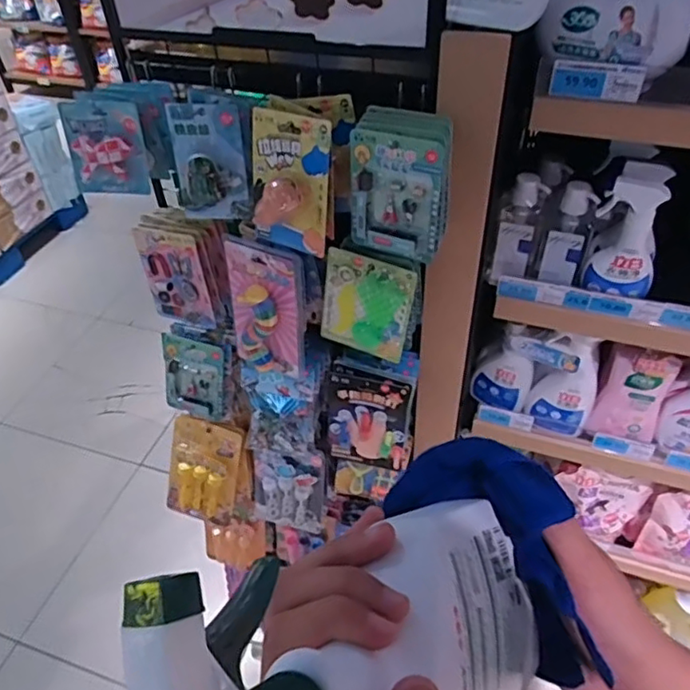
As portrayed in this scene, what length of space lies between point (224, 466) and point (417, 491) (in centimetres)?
82.0

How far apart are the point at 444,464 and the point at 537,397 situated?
0.78m

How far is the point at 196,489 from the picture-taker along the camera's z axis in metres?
1.16

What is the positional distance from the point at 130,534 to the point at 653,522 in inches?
59.75

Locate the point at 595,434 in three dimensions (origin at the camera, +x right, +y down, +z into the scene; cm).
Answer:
(45.7, 16.4, 108.0)

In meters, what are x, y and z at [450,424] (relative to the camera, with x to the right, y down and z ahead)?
(0.186, 0.140, 1.040)

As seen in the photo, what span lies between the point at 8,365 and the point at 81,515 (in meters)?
0.88

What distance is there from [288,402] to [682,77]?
2.263ft

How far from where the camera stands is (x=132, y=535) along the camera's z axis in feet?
6.26

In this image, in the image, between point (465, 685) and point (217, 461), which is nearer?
point (465, 685)

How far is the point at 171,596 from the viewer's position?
0.492 feet

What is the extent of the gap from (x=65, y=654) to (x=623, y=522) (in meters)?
1.49

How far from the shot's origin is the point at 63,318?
105.47 inches

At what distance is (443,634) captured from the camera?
0.788ft

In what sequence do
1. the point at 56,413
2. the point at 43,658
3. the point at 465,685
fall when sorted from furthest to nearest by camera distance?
the point at 56,413 > the point at 43,658 > the point at 465,685

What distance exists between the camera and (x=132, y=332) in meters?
2.59

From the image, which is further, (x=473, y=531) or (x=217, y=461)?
(x=217, y=461)

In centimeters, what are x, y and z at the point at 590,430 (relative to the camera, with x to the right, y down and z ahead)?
(44.8, 15.5, 108.0)

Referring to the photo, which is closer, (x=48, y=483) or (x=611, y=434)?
(x=611, y=434)

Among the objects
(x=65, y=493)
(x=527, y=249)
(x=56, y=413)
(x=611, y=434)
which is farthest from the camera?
(x=56, y=413)

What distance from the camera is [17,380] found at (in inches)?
96.44

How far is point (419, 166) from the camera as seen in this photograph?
0.64 m

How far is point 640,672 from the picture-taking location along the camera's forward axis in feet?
0.99
